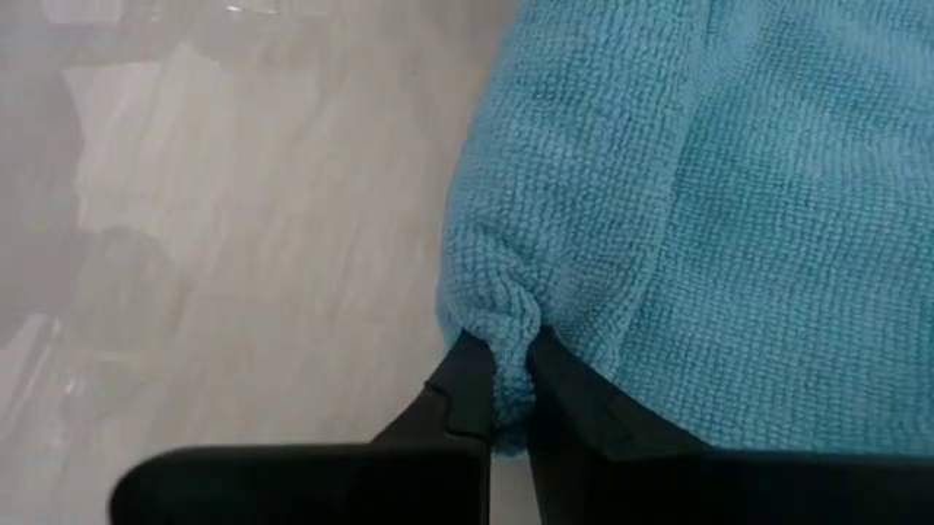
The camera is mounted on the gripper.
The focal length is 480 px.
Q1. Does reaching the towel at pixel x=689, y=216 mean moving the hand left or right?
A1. right

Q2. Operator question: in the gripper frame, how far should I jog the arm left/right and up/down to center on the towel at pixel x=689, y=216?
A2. right by 1.9 in; up by 0.9 in

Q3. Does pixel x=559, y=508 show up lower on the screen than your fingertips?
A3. yes

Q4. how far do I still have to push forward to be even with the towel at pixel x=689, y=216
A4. 1.1 in

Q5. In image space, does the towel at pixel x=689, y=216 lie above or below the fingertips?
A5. above

